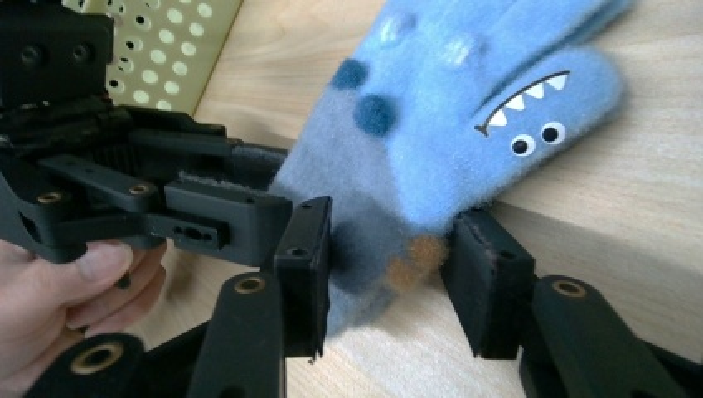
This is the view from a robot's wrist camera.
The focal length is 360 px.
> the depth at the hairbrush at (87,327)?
hairbrush not visible
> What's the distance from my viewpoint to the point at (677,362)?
5.4 cm
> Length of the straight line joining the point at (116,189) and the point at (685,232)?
14.5 cm
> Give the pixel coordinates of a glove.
(465,108)
